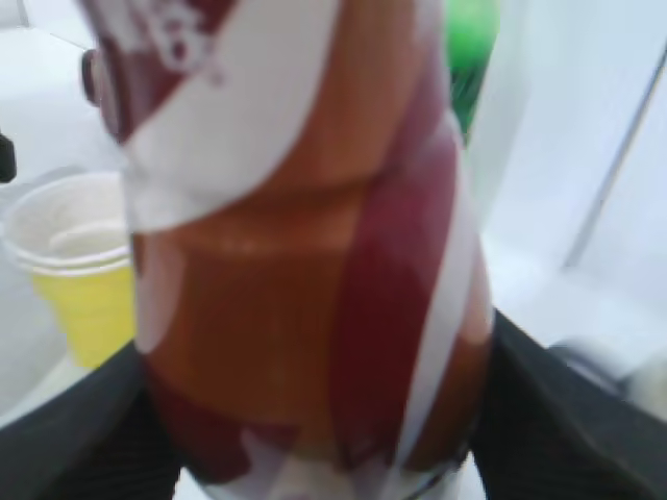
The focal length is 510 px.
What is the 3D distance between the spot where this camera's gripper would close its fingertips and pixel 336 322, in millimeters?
57

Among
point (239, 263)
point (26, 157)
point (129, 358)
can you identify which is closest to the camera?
point (239, 263)

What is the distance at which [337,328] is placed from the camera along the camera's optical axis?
0.066 metres

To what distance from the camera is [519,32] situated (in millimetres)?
313

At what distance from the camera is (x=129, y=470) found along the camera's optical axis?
3.13 inches

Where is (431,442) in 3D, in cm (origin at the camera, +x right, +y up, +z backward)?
(1.6, -3.5, -8.4)

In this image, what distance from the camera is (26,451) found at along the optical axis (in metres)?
0.065

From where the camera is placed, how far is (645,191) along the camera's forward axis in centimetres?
28.6

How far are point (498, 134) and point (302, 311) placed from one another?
1.018ft

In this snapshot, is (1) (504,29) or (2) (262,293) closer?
(2) (262,293)

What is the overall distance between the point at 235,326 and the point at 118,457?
2.9 cm

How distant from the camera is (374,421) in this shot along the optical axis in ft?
0.244

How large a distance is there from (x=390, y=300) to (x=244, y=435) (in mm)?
29

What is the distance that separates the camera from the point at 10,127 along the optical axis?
45.7cm

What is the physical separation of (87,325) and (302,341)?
0.206 meters

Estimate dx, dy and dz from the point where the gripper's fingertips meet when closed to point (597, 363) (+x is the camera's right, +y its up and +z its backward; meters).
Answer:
(0.110, -0.030, -0.093)

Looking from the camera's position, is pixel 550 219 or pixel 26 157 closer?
pixel 550 219

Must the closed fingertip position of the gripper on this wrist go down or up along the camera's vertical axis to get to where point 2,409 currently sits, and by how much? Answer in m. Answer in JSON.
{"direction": "down", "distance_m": 0.054}

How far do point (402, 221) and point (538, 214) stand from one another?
240 mm

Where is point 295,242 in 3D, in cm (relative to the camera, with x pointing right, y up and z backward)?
(-0.5, -0.1, -6.2)

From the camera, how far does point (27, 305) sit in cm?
27.5

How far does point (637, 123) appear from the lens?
0.974ft

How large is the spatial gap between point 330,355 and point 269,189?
0.077ft

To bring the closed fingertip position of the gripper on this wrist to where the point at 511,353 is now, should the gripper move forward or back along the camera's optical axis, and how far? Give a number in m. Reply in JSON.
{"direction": "back", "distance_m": 0.030}

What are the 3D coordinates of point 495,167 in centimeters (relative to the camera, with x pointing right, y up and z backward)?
(9.9, 4.0, -31.9)

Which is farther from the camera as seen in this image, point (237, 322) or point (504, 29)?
point (504, 29)

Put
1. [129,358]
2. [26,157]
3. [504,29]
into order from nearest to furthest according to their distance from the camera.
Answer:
[129,358] < [504,29] < [26,157]
